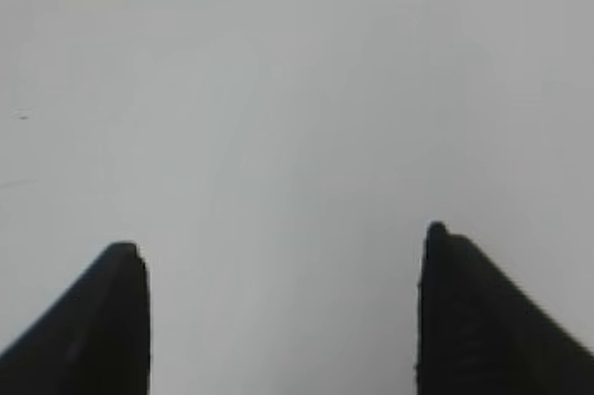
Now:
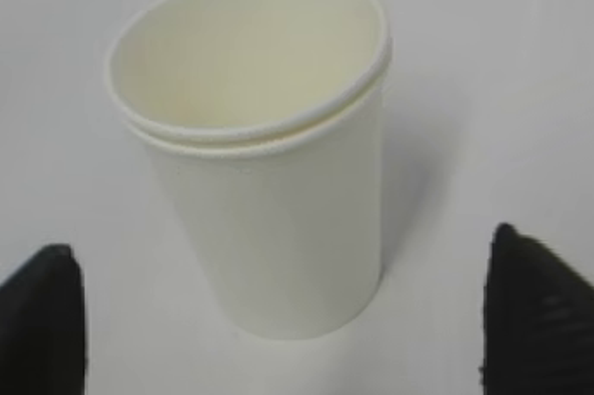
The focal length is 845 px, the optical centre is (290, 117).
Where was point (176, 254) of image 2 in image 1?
out of view
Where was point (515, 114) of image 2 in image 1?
out of view
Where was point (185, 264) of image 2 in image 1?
out of view
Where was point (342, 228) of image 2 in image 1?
out of view
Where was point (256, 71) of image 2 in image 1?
out of view
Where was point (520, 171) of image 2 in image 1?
out of view
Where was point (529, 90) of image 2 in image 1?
out of view
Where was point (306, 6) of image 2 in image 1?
out of view
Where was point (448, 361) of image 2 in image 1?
out of view
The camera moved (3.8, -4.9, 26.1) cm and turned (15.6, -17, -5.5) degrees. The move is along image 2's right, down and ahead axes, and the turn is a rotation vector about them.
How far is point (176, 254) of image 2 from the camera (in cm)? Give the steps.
In image 1: out of view, so can't triangulate
Depth by eye ~ 28.1 cm
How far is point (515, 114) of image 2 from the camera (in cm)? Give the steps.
In image 1: out of view, so can't triangulate
Depth by eye ~ 30.9 cm
